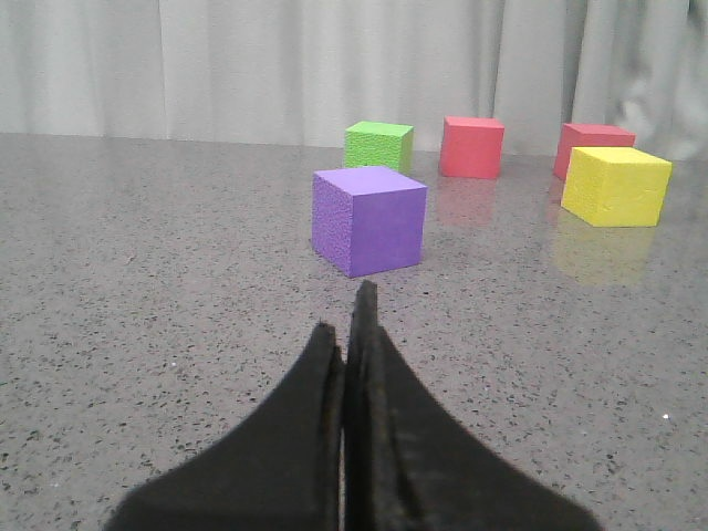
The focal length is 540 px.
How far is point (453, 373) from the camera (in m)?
0.274
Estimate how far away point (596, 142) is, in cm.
59.6
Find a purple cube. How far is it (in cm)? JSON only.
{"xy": [367, 207], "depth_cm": 35.5}
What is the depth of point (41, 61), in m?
0.706
